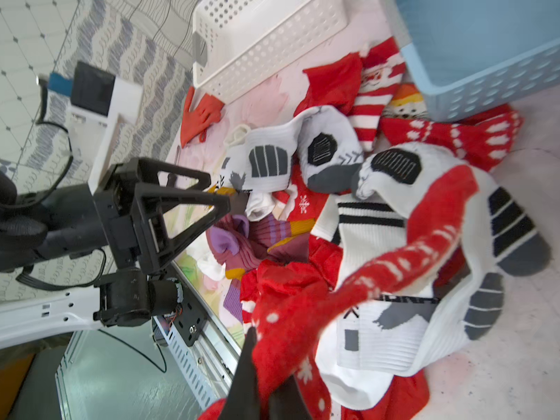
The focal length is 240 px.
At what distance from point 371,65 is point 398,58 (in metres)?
0.04

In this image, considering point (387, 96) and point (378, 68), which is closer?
point (387, 96)

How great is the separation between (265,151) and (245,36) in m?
0.35

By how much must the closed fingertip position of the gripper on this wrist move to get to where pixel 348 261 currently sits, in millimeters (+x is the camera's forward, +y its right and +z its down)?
(149, 76, -1)

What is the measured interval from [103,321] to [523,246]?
0.51 meters

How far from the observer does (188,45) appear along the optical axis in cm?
57.8

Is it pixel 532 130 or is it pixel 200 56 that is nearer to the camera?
pixel 532 130

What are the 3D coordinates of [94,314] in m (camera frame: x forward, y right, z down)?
(0.338, -0.286, 0.149)

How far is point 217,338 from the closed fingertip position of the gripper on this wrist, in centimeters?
37.3

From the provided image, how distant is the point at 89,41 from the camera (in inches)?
17.05

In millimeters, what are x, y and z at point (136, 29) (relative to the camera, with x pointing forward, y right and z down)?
(483, -318, -371)

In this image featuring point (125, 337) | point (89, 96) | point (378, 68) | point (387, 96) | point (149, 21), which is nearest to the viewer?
point (89, 96)

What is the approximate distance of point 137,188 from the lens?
0.524 feet

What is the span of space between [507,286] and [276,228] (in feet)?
0.87

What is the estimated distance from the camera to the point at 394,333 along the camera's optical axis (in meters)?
0.26

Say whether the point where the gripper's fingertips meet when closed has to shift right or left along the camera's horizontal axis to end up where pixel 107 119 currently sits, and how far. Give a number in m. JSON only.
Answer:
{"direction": "left", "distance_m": 0.124}

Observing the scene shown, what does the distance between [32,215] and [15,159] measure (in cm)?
43.2

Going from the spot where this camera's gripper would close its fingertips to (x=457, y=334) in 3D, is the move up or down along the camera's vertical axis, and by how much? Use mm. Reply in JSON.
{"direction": "down", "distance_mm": 53}

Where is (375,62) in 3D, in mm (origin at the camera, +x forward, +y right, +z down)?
(345, 133, -195)

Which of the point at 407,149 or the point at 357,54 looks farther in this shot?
the point at 357,54

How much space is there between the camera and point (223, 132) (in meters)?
0.50

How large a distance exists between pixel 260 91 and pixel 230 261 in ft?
1.03

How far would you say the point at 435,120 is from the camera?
0.28 meters

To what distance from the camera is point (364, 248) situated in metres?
0.25

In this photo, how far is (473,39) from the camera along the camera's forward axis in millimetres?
294

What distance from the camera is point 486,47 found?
0.939 feet

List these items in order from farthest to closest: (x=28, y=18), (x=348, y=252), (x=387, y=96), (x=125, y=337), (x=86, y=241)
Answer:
(x=125, y=337) > (x=28, y=18) > (x=387, y=96) > (x=348, y=252) > (x=86, y=241)
